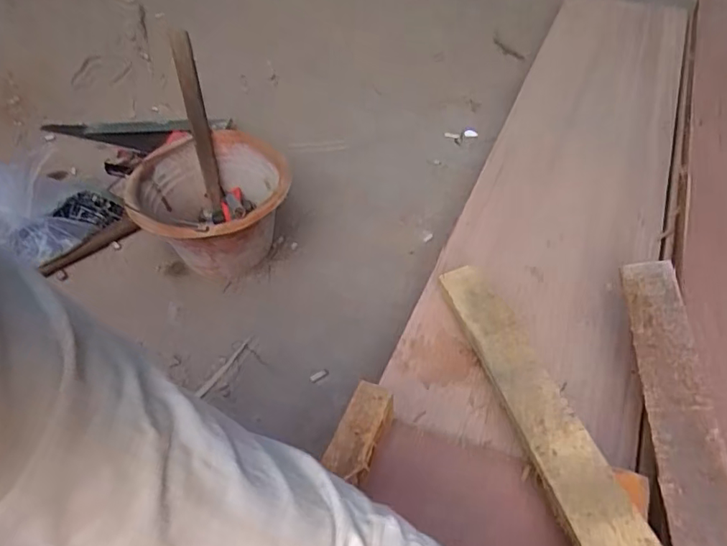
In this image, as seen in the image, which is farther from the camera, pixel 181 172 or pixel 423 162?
pixel 423 162

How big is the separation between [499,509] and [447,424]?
11.3cm

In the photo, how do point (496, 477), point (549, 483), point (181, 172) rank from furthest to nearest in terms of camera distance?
point (181, 172) → point (496, 477) → point (549, 483)

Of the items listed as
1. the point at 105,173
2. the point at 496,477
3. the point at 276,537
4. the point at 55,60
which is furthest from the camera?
the point at 55,60

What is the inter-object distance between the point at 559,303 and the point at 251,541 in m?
0.614

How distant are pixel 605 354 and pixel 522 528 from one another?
0.252m

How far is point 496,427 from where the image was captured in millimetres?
639

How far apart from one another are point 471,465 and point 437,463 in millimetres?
37

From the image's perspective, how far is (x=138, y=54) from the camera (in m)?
1.488

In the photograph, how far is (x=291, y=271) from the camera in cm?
96.4

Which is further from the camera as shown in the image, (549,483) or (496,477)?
(496,477)

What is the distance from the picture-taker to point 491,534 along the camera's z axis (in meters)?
0.567

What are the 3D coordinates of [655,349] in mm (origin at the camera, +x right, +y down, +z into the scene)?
(314, 82, 601)

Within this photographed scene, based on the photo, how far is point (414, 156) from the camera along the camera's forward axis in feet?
3.961

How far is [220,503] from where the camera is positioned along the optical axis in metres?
0.240

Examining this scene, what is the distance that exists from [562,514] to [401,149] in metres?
0.902

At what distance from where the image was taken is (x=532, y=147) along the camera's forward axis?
0.963 m

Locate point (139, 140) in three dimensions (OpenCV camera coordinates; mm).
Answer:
(-485, -287, 1207)

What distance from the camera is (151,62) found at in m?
1.519

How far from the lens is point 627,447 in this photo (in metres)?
0.625

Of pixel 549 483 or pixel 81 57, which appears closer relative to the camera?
pixel 549 483

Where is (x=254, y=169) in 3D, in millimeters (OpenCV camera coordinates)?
(-191, -182, 980)

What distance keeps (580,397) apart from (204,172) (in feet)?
2.301
